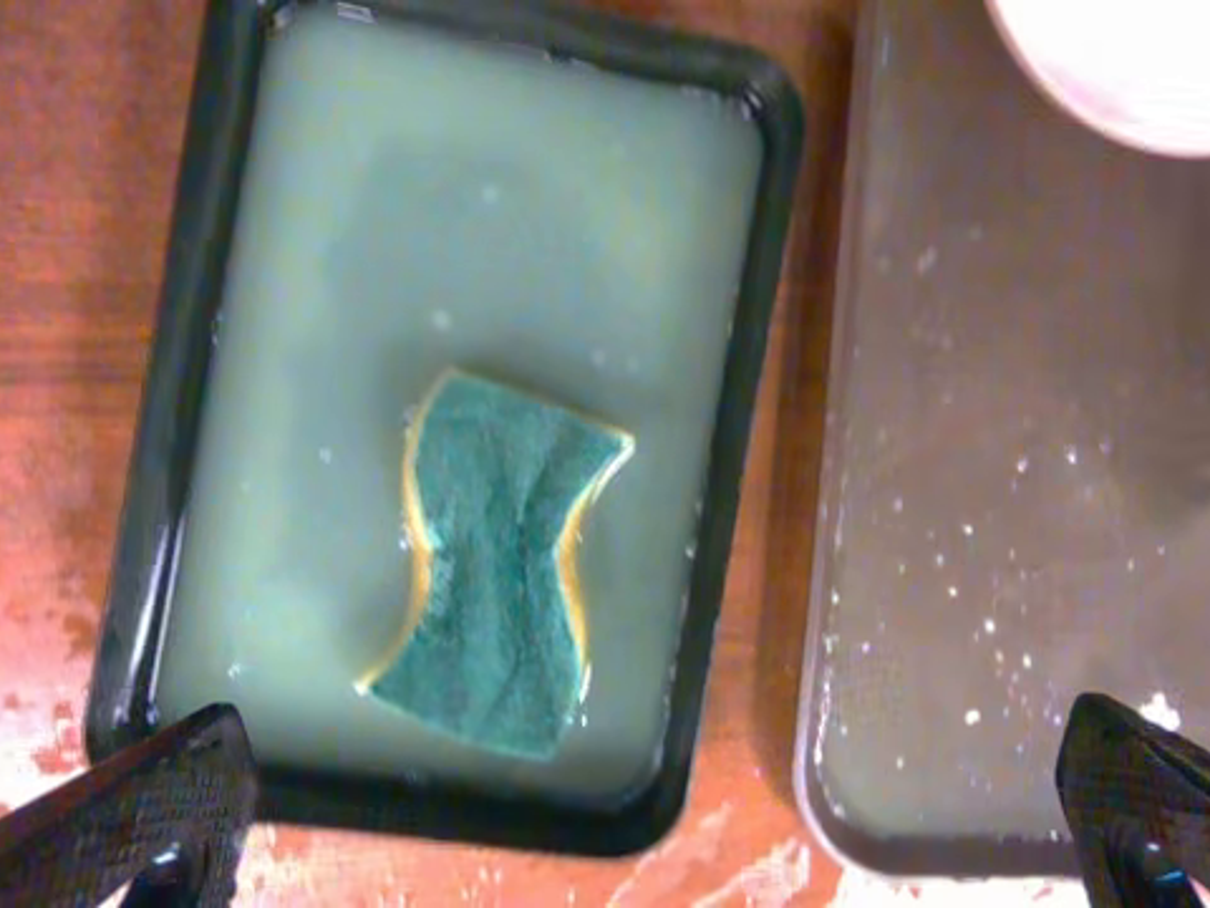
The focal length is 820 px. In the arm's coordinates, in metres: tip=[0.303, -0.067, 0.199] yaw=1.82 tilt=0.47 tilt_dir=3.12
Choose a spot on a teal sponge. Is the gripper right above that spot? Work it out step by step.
Teal sponge: at (495, 561)
Going straight down, the gripper lands at: (582, 547)
Error right in the image ≈ -0.029 m
Error up in the image ≈ -0.002 m
Image right, in the arm's axes = (cos(yaw), sin(yaw)) = (cos(1.82), sin(1.82)) = (-0.247, 0.969)
Image up, in the arm's axes = (-sin(yaw), cos(yaw)) = (-0.969, -0.247)
Move = error right · image right + error up · image up = -0.029 · (-0.247, 0.969) + (-0.002) · (-0.969, -0.247) = (0.009, -0.028) m
Target = tip + move = (0.303, -0.067) + (0.009, -0.028) = (0.312, -0.095) m
Length of the move = √(0.009² + (-0.028)²) = 0.029 m
Lined up (within 0.02 m)? 0.029 ≥ 0.02, so no
